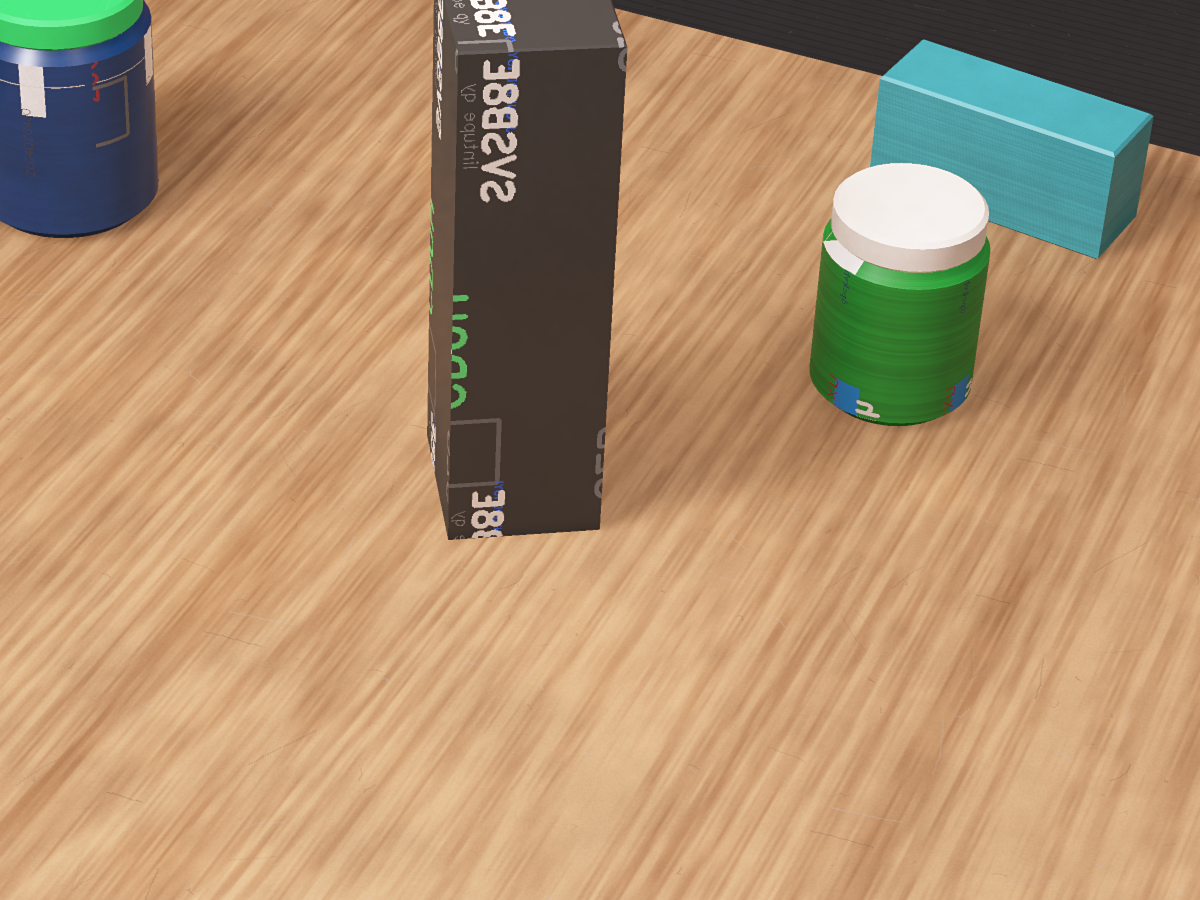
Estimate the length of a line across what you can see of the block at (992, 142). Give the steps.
Actual size ≈ 12.7 cm
Opposite edges: (877, 105), (1139, 191)
Size in pixels = √((1139 − 877)² + (191 − 105)²) = 276 px
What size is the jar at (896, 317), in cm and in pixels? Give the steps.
Actual size ≈ 11.0 cm
Opposite edges: (882, 424), (917, 164)
Size in pixels = √((917 − 882)² + (424 − 164)²) = 262 px
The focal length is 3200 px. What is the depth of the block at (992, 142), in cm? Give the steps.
Depth = focal length × actual size / size in pixels = 3200 × 12.7 / 276 = 147.2 cm
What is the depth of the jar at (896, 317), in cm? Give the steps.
Depth = focal length × actual size / size in pixels = 3200 × 11.0 / 262 = 134.4 cm
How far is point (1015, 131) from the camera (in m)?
1.455
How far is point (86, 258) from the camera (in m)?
1.433
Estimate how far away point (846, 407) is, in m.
1.354
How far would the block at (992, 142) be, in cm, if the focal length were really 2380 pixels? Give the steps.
Depth = focal length × actual size / size in pixels = 2380 × 12.7 / 276 = 109.5 cm
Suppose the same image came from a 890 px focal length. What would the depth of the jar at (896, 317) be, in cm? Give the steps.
Depth = focal length × actual size / size in pixels = 890 × 11.0 / 262 = 37.4 cm
